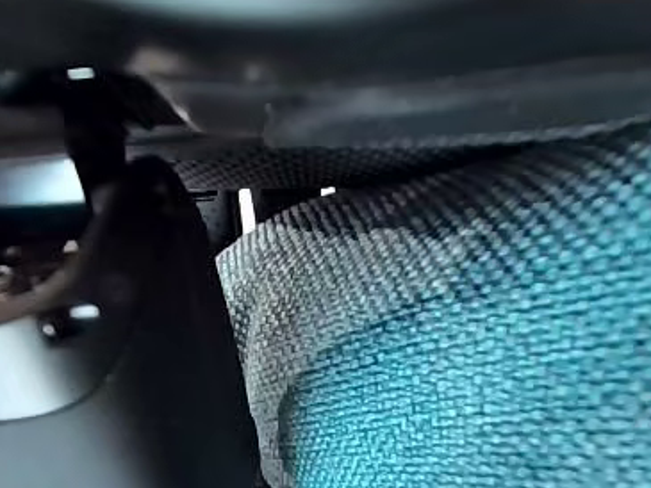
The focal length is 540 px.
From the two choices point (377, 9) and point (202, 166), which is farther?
point (202, 166)

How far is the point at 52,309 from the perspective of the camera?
0.054 meters

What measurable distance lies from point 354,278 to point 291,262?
0.044 ft

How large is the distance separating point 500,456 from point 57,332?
0.172 feet

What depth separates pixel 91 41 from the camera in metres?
0.050

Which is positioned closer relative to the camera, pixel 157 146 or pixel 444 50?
pixel 444 50

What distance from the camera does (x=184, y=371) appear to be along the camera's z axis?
0.065 metres

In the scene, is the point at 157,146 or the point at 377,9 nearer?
the point at 377,9

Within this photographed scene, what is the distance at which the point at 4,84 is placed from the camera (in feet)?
0.196

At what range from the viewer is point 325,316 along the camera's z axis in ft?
0.262

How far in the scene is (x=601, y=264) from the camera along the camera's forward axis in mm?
61

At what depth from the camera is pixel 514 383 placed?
6.4cm

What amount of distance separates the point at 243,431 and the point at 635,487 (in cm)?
4.9

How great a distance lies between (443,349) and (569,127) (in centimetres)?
2.9

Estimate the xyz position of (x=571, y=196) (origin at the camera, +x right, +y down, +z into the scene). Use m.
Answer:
(0.028, -0.005, 0.064)

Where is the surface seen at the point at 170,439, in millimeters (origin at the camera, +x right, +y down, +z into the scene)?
(-19, 24, 64)

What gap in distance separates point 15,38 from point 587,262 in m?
0.062

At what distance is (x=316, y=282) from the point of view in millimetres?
82

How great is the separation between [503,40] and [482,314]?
0.031m

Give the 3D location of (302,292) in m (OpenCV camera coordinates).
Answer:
(-0.004, 0.008, 0.084)

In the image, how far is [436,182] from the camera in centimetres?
7.4
